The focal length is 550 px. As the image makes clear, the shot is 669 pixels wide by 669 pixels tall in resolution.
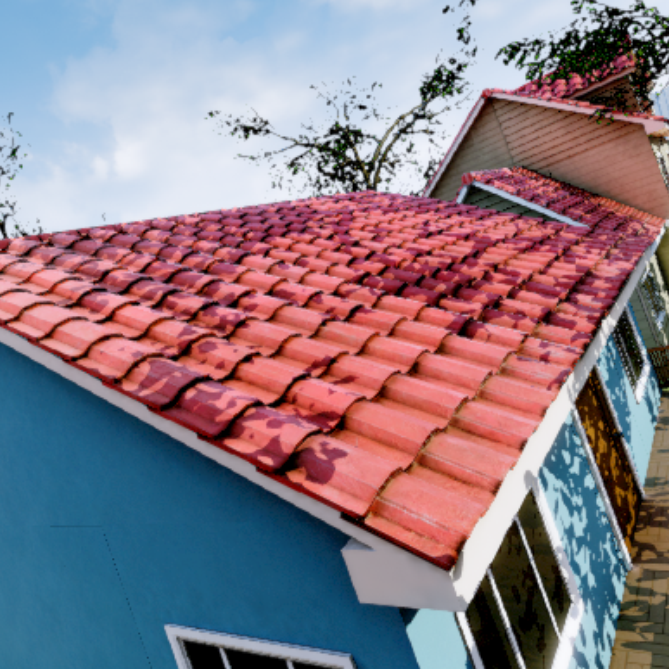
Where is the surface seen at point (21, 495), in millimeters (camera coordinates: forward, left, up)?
(5995, 3333, -1678)

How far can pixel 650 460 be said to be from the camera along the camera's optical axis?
9145 mm

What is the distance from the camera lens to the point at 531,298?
6.59m

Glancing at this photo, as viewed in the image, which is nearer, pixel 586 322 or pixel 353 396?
pixel 353 396

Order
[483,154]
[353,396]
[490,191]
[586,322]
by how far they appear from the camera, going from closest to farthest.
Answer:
1. [353,396]
2. [586,322]
3. [490,191]
4. [483,154]

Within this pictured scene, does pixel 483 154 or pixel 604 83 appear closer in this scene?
pixel 604 83

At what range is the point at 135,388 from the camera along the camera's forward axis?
3.88m

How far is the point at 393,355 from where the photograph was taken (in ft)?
15.4

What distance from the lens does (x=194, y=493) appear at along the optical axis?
425cm

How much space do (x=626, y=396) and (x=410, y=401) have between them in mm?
6507

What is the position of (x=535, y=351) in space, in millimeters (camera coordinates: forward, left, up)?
(5167, -1832, -131)

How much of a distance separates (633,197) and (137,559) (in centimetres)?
1814

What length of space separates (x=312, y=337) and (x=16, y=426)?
322 cm

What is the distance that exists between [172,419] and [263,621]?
1.68 m

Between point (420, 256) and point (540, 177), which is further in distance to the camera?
point (540, 177)

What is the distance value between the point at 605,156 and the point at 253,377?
17.6m

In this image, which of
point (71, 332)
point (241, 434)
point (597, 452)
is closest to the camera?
point (241, 434)

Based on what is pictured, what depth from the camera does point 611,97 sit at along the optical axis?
679 inches

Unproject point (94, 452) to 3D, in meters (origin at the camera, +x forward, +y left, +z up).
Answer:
(4.92, 2.11, -1.01)

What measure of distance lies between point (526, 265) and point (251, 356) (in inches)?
202

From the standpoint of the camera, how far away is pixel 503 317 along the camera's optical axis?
583 centimetres

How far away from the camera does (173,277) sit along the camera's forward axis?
598cm

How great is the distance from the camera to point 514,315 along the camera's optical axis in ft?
19.2
